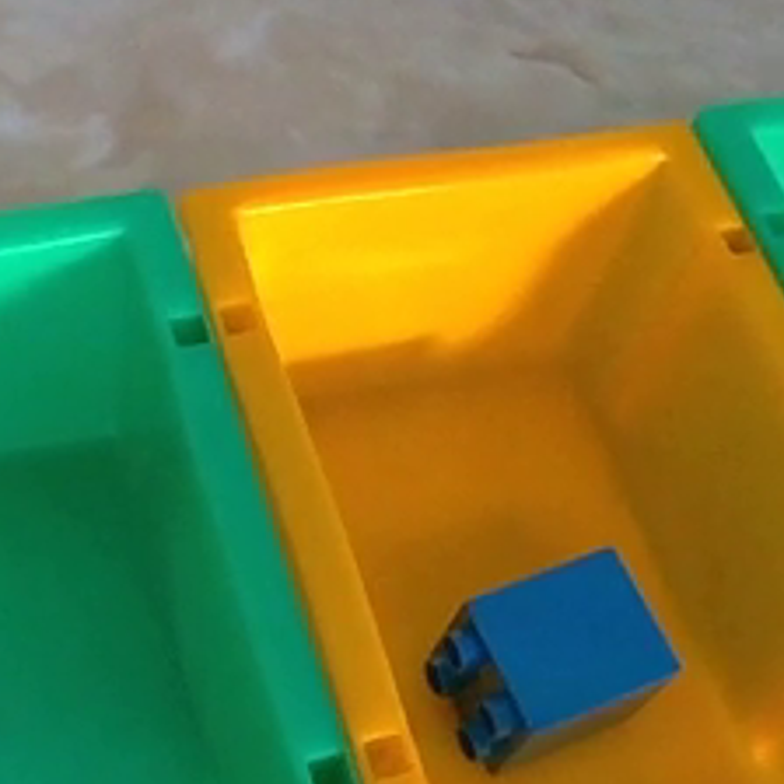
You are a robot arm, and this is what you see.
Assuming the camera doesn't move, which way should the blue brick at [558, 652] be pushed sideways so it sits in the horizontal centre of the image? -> Left
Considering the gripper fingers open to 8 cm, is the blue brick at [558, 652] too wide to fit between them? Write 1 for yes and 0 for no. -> 0
